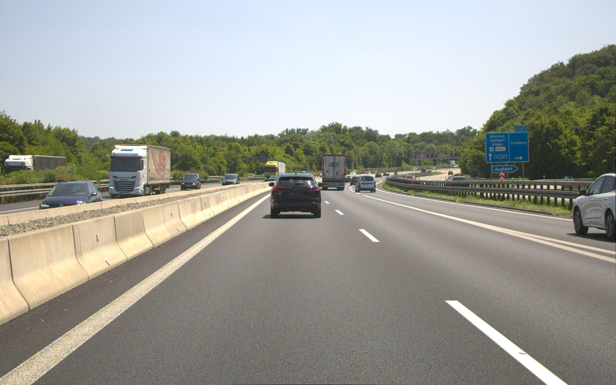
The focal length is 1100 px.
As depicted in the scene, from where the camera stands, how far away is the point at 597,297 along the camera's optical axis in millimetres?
13801

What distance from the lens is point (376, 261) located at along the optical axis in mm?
19541

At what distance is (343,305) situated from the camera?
13.0 metres

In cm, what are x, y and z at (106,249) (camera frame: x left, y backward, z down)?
(313, -1727, 94)

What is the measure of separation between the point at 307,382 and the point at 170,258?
12.1 metres

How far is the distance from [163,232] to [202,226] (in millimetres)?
7680

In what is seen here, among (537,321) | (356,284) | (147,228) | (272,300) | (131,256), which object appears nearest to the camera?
(537,321)

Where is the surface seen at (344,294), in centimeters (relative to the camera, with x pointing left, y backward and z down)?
(-50, -1423, 136)

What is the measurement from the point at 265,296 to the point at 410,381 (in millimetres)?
6063

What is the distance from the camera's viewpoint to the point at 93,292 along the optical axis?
567 inches

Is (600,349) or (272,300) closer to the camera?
(600,349)

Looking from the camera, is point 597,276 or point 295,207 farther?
point 295,207

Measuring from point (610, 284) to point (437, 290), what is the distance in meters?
2.73

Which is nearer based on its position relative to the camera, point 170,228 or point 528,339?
point 528,339

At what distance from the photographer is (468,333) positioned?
10.9 m

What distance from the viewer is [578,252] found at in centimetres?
2249

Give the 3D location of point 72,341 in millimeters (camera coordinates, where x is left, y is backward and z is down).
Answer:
(2155, -10148, 1403)

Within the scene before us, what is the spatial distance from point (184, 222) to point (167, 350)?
18758 mm

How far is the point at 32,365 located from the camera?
879cm

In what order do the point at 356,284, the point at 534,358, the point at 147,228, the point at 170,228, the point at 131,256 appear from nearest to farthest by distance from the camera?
the point at 534,358 < the point at 356,284 < the point at 131,256 < the point at 147,228 < the point at 170,228

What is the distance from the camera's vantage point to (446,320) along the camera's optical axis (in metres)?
11.8

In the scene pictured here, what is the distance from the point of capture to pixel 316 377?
27.3 feet

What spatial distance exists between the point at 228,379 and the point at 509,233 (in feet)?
72.3
